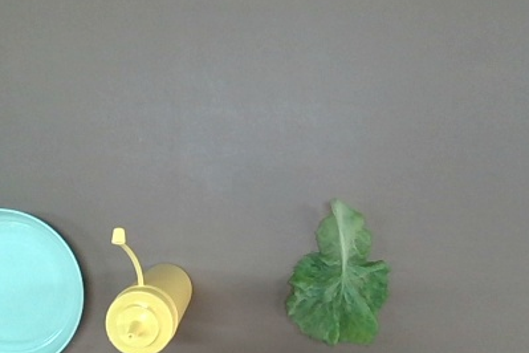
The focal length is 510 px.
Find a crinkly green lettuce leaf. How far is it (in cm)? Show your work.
Pixel: (338, 288)
Opposite edges: (316, 338), (369, 232)
Size in pixels = sqrt((369 - 316)^2 + (338 - 232)^2) = 119 px
Actual size ≈ 14.0 cm
Depth = focal length * actual size / size in pixels = 510 * 14.0 / 119 = 60.0 cm
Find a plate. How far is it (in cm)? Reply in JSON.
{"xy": [0, 279], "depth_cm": 62.1}
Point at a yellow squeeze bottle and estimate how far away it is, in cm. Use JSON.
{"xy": [145, 316], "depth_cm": 44.9}
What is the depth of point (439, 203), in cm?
60.1
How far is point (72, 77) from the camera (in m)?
0.61
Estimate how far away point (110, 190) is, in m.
0.61
